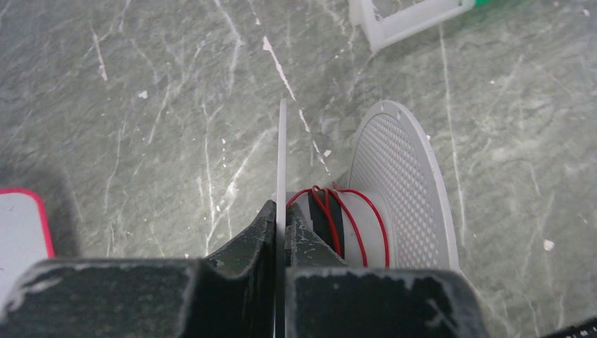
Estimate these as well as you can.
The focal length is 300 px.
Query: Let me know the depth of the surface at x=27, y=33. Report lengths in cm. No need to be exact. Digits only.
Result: 46
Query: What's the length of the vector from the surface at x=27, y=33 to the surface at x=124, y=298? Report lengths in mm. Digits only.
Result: 617
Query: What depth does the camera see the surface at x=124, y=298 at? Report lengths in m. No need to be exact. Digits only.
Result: 0.03
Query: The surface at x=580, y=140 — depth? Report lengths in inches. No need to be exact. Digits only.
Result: 12
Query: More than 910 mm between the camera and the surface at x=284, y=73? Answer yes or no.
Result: no
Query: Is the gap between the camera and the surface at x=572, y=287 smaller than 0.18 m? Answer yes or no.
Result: no
